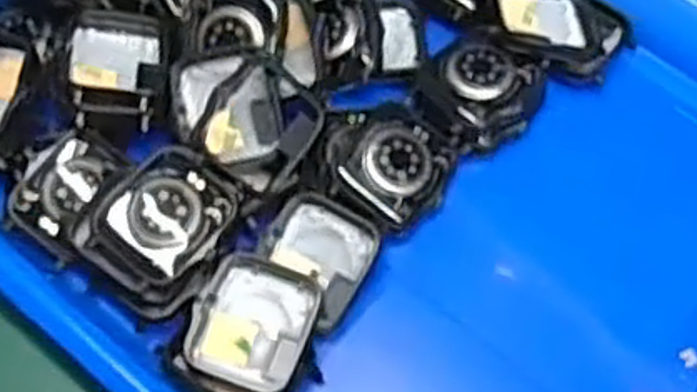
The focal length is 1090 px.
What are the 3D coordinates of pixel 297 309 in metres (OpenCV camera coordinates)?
(-0.017, 0.037, 0.361)

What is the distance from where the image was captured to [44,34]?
41.3cm

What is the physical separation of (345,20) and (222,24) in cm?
4.7

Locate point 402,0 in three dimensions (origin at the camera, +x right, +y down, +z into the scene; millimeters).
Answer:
(21, -77, 425)

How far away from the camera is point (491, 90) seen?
39.3 centimetres

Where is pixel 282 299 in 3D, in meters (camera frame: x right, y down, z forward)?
(-0.022, 0.034, 0.363)

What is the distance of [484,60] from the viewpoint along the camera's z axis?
397mm

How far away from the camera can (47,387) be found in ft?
1.242

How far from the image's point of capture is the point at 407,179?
0.381 m

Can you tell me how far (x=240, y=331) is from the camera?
360 mm

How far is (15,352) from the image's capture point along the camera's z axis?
1.255 feet

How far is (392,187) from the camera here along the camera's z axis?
0.380 m

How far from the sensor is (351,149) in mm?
382
